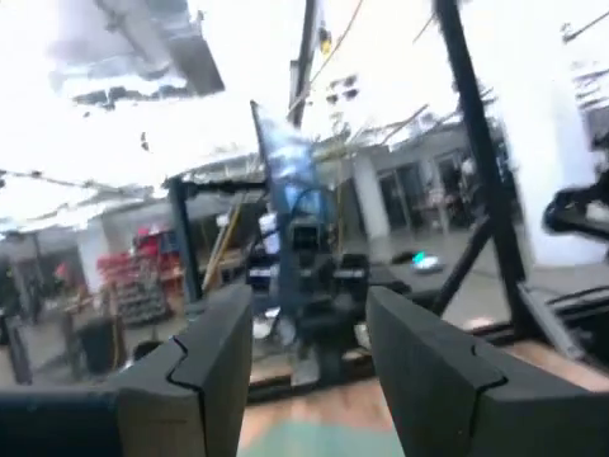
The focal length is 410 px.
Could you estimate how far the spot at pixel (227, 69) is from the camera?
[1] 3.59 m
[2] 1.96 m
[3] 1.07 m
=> [1] 3.59 m
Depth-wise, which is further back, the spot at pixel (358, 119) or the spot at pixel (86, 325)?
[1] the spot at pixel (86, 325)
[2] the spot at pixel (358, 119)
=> [2] the spot at pixel (358, 119)
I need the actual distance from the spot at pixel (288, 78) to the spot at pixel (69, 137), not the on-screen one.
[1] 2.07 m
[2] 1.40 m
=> [1] 2.07 m
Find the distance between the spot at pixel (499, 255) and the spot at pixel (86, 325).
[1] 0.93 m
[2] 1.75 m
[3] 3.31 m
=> [3] 3.31 m
